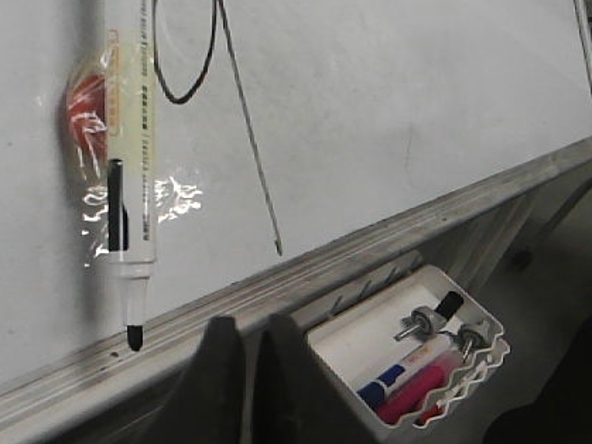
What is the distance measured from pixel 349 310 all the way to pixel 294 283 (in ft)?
0.87

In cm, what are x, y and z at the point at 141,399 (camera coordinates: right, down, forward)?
(-5.4, 6.2, 24.6)

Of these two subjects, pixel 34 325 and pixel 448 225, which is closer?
pixel 34 325

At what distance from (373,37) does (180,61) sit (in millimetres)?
147

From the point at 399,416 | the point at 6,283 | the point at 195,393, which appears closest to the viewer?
the point at 195,393

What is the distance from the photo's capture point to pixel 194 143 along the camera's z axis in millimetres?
268

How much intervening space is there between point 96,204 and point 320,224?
0.12m

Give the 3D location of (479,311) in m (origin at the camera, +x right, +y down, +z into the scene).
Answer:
(0.163, 0.079, 0.641)

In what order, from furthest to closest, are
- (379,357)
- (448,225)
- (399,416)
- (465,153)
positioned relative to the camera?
(379,357), (399,416), (465,153), (448,225)

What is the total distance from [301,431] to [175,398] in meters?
0.02

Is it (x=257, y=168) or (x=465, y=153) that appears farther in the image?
(x=465, y=153)

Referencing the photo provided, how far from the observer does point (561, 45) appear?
0.61 metres

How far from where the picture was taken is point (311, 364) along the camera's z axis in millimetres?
96

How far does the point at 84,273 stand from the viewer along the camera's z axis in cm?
22.7

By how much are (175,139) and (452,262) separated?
0.54 metres

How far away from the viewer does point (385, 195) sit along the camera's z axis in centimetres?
37.3

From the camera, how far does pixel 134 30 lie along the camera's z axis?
215mm

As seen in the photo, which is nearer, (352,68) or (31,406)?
(31,406)

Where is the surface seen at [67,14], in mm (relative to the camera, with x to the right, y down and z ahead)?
(-77, -69, 225)

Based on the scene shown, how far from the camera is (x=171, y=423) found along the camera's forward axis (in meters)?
0.08

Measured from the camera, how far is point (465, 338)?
0.62 m

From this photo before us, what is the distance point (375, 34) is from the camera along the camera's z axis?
37.7cm

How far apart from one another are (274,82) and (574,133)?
39.9cm
